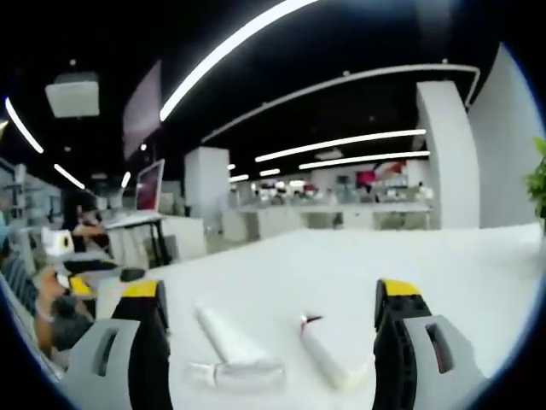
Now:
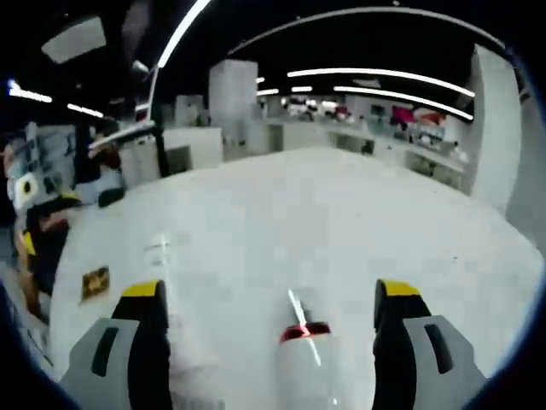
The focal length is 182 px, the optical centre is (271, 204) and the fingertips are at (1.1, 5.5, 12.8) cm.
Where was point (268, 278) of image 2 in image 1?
[273, 324]
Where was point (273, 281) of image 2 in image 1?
[277, 325]
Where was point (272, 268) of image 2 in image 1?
[275, 317]
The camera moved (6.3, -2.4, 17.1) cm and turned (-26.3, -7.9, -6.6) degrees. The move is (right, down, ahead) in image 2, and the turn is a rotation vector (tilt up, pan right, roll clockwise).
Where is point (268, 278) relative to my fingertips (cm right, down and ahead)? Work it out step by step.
Match in image 1: (273, 324)
Lens distortion: too large to triangulate
Estimated depth ~ 20.2 cm
Right of the camera ~ -0.4 cm
Down from the camera ~ 8.6 cm
From the fingertips = (right, down, depth) - fingertips = (-0.4, 8.6, 20.2) - (1.1, 5.5, 12.8) = (-1.5, 3.1, 7.4) cm
Would the fingertips close on that exact spot? no
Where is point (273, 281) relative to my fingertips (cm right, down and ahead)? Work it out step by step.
Match in image 1: (277, 325)
Lens distortion: too large to triangulate
Estimated depth ~ 19.8 cm
Right of the camera ~ 0.2 cm
Down from the camera ~ 8.9 cm
From the fingertips = (right, down, depth) - fingertips = (0.2, 8.9, 19.8) - (1.1, 5.5, 12.8) = (-0.9, 3.4, 7.0) cm
Would the fingertips close on that exact spot? no
